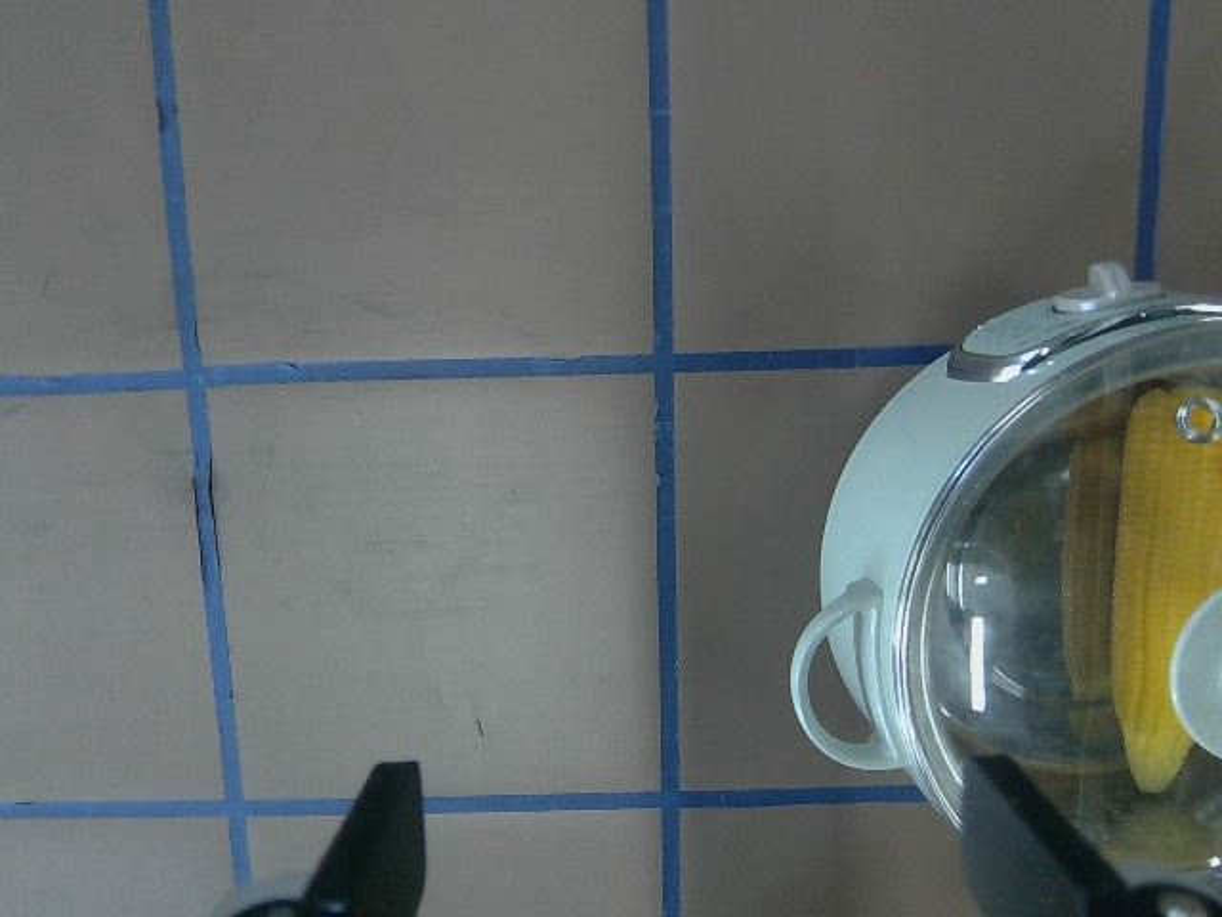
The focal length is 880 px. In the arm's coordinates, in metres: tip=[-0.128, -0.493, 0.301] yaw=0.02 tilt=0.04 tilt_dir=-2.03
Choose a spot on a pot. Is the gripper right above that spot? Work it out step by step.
Pot: at (869, 497)
Going straight down, the gripper lands at: (650, 490)
Offset right in the picture ≈ 0.096 m
Offset up in the picture ≈ 0.008 m
Picture right, in the arm's axes = (cos(yaw), sin(yaw)) = (cos(0.02), sin(0.02)) = (1.000, 0.020)
Picture up, in the arm's axes = (-sin(yaw), cos(yaw)) = (-0.020, 1.000)
Move = offset right × picture right + offset up × picture up = 0.096 × (1.000, 0.020) + 0.008 × (-0.020, 1.000) = (0.096, 0.010) m
Goal = tip + move = (-0.128, -0.493) + (0.096, 0.010) = (-0.032, -0.483) m
Distance to move = √(0.096² + 0.010²) = 0.097 m
Lined up (within 0.02 m)? 0.097 ≥ 0.02, so no
